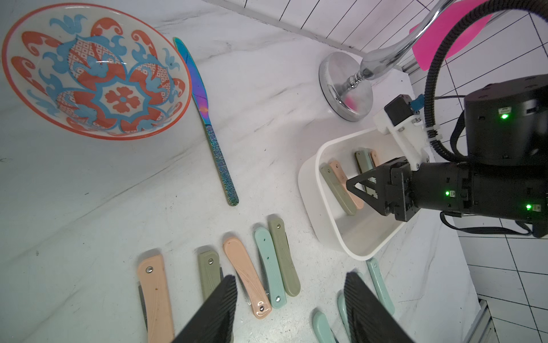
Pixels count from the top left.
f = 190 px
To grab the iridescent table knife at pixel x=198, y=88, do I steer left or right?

left

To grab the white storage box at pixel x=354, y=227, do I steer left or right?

right

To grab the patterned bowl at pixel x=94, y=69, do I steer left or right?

left

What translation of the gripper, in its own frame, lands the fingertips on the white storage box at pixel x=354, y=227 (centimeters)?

right 13.0 centimeters / down 15.5 centimeters / forward 20.9 centimeters

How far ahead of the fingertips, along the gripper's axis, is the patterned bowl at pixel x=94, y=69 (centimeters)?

15.6 centimeters

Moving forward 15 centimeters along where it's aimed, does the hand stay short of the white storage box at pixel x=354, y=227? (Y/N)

Y

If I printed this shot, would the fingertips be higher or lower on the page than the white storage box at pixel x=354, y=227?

lower

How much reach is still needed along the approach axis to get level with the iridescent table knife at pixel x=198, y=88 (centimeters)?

21.7 centimeters

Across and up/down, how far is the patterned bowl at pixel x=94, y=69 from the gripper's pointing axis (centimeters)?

left 19.3 centimeters / up 8.7 centimeters

